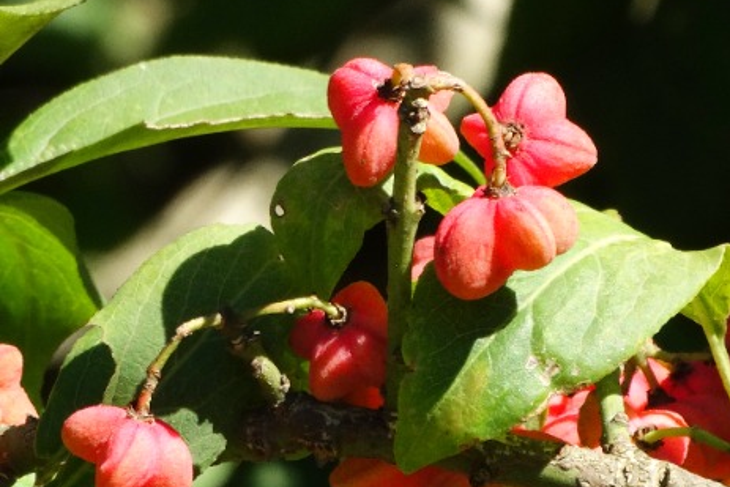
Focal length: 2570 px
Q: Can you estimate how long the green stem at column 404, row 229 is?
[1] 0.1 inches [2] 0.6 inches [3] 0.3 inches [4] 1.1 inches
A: 4
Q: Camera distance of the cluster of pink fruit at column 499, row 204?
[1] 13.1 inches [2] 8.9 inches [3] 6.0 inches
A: 2
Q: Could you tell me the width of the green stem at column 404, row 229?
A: 0.1 inches.
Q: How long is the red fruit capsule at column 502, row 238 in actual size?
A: 0.5 inches.
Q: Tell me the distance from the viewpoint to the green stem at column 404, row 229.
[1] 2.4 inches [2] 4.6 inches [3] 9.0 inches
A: 3
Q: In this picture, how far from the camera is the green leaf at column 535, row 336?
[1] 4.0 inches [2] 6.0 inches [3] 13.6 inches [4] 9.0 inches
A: 4
